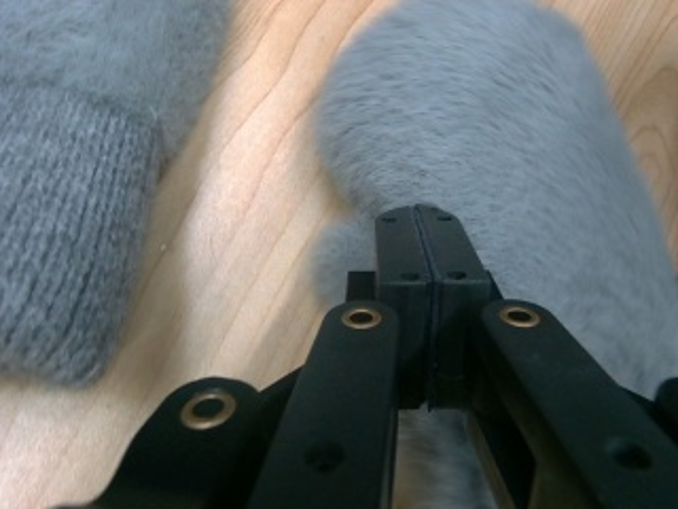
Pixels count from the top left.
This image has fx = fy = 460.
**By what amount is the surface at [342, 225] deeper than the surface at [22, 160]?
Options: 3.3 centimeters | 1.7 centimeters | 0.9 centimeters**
3.3 centimeters

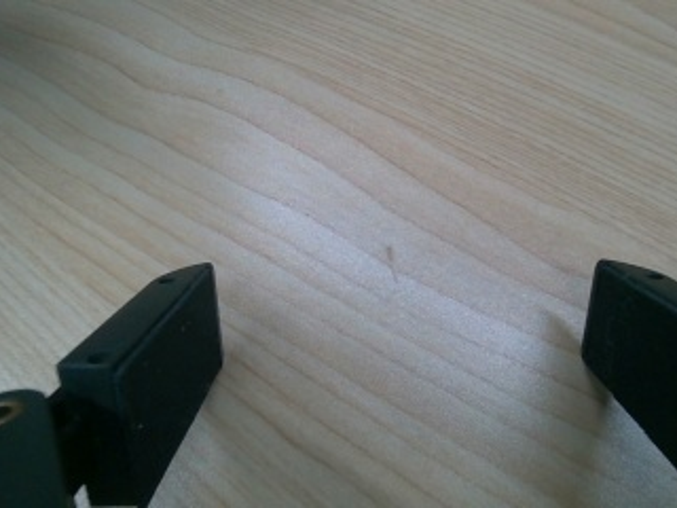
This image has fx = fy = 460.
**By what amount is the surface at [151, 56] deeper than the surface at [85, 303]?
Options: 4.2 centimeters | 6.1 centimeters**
4.2 centimeters

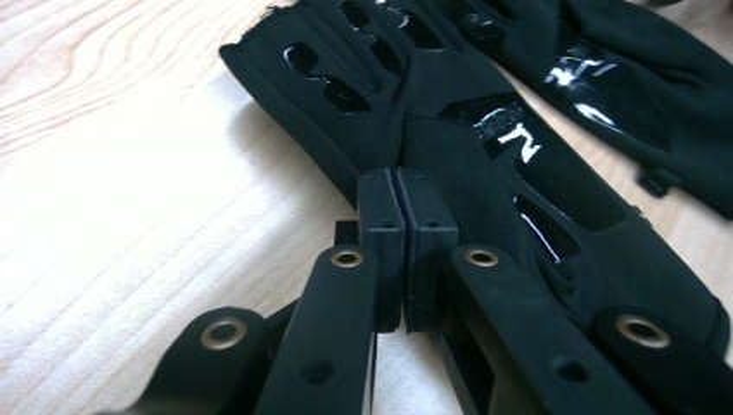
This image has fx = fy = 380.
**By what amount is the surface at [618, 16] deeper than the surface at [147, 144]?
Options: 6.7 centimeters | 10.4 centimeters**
6.7 centimeters

